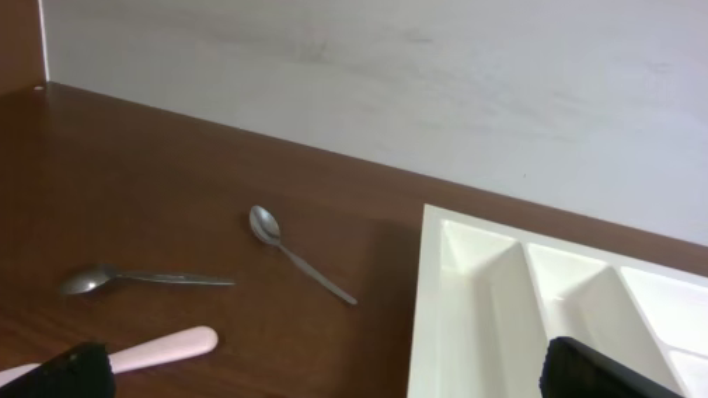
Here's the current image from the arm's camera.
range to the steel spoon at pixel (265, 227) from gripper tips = 349 mm
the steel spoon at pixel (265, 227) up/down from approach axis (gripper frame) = down 142 mm
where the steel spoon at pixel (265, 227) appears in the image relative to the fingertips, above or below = above
